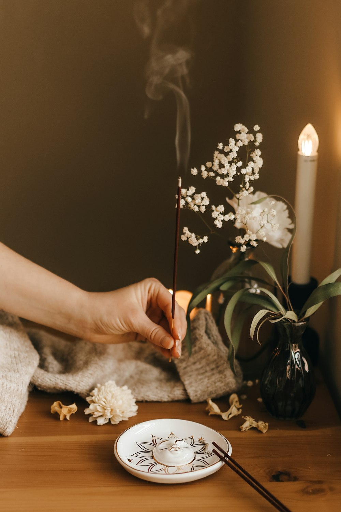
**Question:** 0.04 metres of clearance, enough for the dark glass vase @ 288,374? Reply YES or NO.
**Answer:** NO

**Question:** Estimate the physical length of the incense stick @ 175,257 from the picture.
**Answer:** Roughly 0.186 metres

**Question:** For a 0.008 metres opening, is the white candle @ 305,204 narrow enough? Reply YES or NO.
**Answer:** NO

